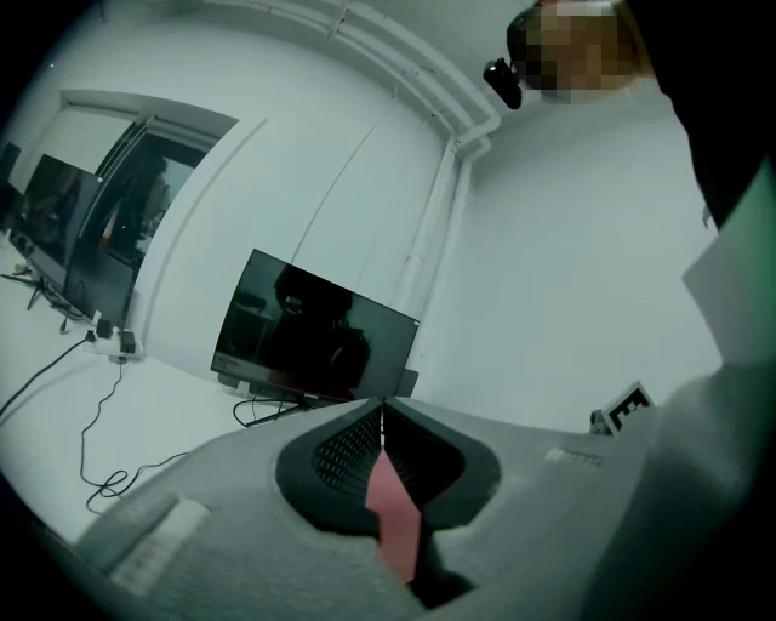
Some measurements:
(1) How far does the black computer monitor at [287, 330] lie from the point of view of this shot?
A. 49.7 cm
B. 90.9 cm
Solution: A
